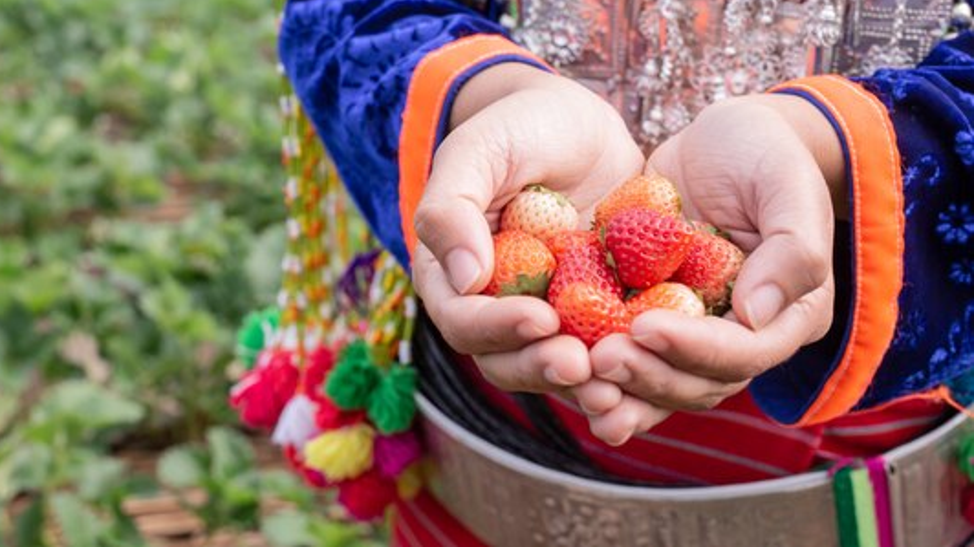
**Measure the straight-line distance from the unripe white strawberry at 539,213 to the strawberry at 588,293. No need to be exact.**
45 millimeters

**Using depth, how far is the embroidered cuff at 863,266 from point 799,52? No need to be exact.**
122 millimeters

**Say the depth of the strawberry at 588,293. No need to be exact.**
675 millimeters

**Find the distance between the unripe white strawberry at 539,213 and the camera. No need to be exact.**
706 millimeters

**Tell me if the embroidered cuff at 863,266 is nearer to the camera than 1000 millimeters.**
Yes

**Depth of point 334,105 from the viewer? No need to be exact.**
827 millimeters

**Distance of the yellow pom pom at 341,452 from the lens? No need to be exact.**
876 millimeters

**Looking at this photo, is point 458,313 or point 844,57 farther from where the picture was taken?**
Point 844,57

